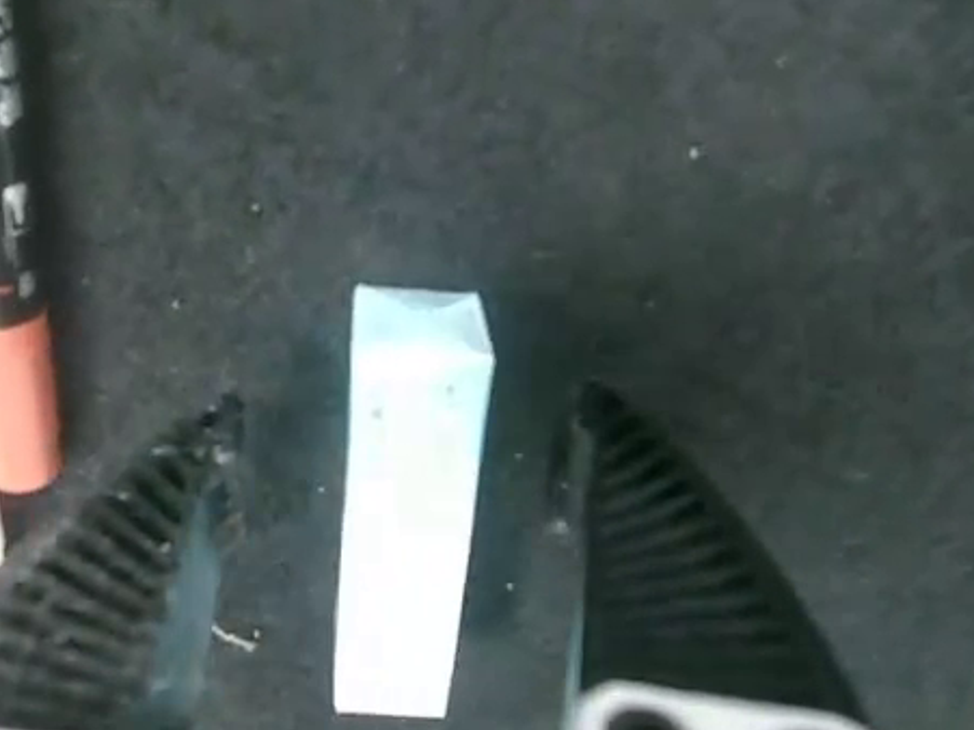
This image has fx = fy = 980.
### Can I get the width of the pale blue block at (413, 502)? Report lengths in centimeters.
around 1.6 cm

